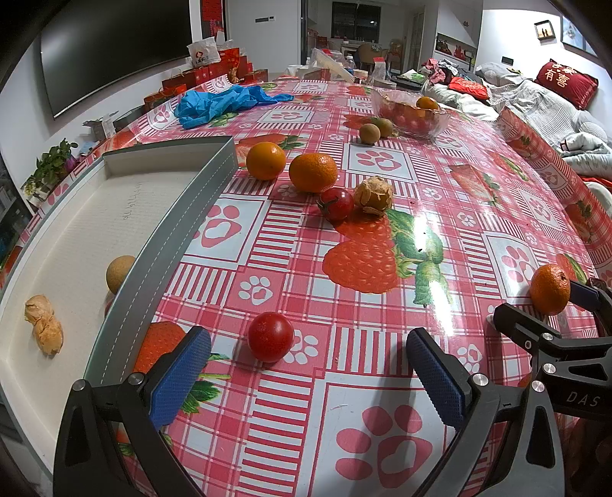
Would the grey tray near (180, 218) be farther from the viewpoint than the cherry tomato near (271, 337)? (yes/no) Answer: yes
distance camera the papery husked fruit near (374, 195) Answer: 15.2 cm
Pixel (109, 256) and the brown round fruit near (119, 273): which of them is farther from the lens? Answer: pixel (109, 256)
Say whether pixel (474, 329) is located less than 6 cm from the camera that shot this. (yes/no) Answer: no
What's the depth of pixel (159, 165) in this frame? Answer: 20.5 cm
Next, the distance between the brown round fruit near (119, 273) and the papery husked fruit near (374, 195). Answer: 16.9 cm
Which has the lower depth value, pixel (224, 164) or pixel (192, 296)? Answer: pixel (192, 296)
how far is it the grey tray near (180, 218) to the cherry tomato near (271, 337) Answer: 9.6 cm
